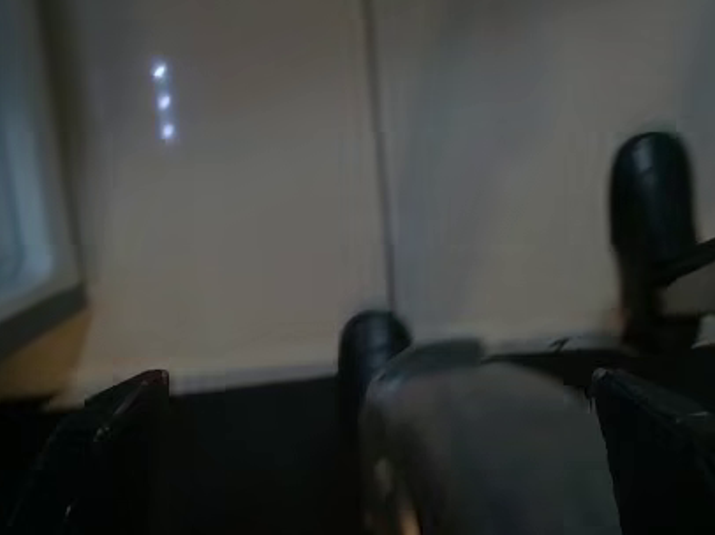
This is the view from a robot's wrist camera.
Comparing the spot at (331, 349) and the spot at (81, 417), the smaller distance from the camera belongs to the spot at (81, 417).
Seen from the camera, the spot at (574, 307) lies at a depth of 0.643 m.
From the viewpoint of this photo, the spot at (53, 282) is 0.535 m away.
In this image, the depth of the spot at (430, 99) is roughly 0.608 m.
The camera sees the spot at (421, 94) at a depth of 0.608 m.
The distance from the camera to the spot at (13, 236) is 0.512 m.
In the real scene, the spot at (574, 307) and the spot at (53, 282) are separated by 0.445 m, point to point.
